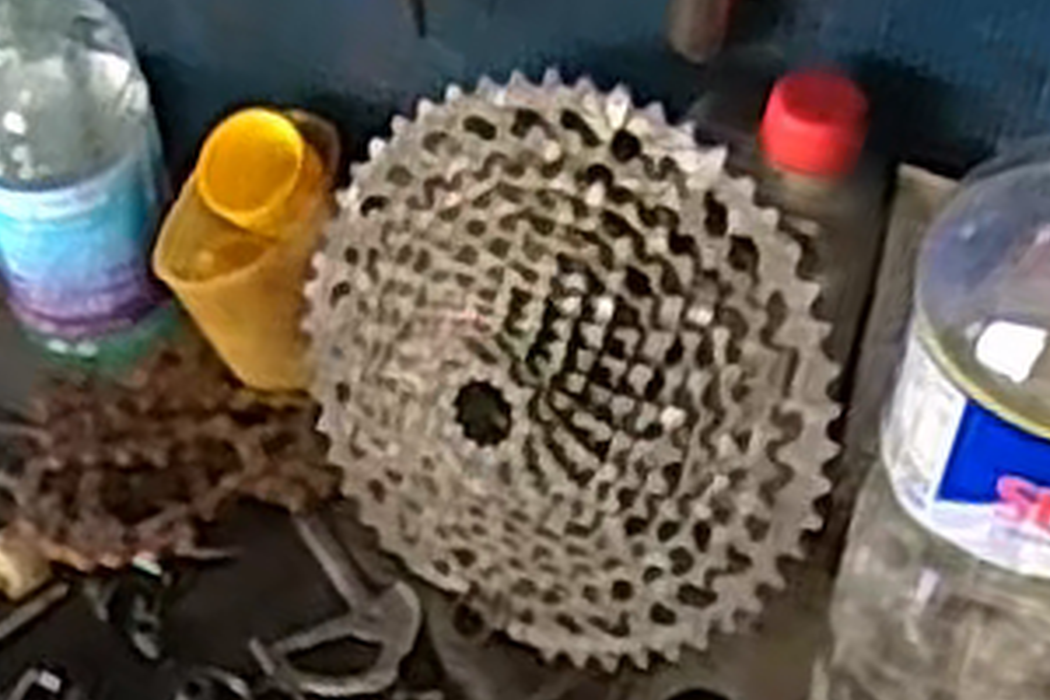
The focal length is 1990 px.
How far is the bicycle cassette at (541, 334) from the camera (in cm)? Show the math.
Opposite edges: (572, 79), (572, 666)
True span ≈ 19.3 cm
Span in the image = 666 - 79 = 587 px
Depth = focal length · true span / span in the image = 1990 · 19.3 / 587 = 65.4 cm
